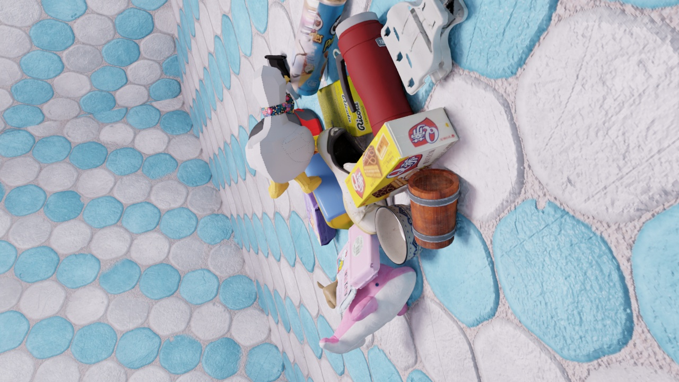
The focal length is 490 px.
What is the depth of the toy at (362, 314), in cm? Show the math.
Edge pixels: (410, 267), (332, 352)
True span ≈ 24.8 cm
Apparent span = √((410 − 332)² + (352 − 267)²) = 115 px
Distance = focal length × true span / apparent span = 490 × 24.8 / 115 = 105.7 cm
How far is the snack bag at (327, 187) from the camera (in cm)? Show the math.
Edge pixels: (313, 155), (344, 229)
True span ≈ 19.1 cm
Apparent span = √((344 − 313)² + (229 − 155)²) = 80 px
Distance = focal length × true span / apparent span = 490 × 19.1 / 80 = 117.0 cm
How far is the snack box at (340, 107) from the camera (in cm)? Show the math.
Edge pixels: (337, 80), (358, 137)
True span ≈ 13.0 cm
Apparent span = √((358 − 337)² + (137 − 80)²) = 61 px
Distance = focal length × true span / apparent span = 490 × 13.0 / 61 = 104.4 cm
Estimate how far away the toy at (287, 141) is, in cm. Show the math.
Edge pixels: (262, 66), (283, 192)
True span ≈ 25.9 cm
Apparent span = √((283 − 262)² + (192 − 66)²) = 128 px
Distance = focal length × true span / apparent span = 490 × 25.9 / 128 = 99.1 cm
